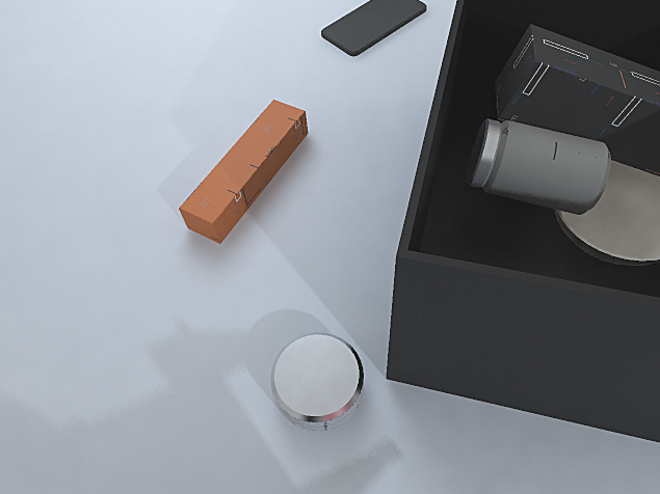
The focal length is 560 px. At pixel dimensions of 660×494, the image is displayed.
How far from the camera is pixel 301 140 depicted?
0.71 meters

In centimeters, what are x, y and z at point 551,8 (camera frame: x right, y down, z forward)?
(23.8, -25.6, 60.6)

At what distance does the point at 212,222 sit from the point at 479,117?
1.194 feet

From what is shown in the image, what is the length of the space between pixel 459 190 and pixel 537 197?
126 millimetres

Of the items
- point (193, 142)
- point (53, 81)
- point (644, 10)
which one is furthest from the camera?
point (53, 81)

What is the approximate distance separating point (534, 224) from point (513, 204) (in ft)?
0.11

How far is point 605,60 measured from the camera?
0.55 meters

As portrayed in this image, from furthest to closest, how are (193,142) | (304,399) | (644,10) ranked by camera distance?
(193,142)
(644,10)
(304,399)

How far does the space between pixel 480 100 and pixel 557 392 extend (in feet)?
1.34

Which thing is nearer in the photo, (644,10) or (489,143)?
(489,143)

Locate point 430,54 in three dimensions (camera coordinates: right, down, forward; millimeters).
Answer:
(142, -272, 795)

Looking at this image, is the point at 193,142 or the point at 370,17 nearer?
the point at 193,142

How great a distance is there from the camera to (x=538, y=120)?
557 mm

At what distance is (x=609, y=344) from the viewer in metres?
0.38

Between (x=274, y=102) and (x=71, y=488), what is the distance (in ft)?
1.55

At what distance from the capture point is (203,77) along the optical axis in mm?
795

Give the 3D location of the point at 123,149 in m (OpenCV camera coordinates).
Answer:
(-0.266, -0.125, 0.725)

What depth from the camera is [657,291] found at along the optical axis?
1.875 feet

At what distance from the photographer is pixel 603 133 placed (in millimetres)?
556

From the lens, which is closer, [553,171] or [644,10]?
[553,171]

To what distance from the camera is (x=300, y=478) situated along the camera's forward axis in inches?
19.45

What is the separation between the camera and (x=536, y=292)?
1.141 feet

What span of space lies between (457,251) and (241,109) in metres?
0.35
